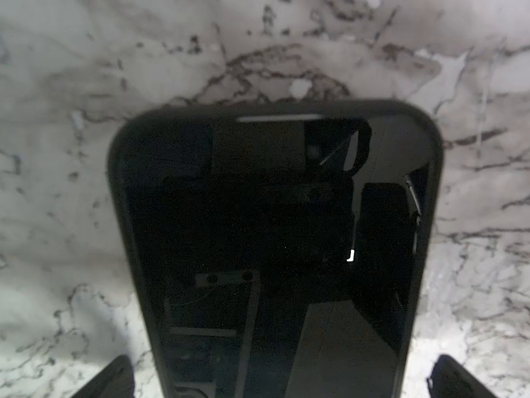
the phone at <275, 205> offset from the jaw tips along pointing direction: 0.9 centimetres
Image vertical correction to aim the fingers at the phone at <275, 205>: up
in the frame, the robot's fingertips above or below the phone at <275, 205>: below
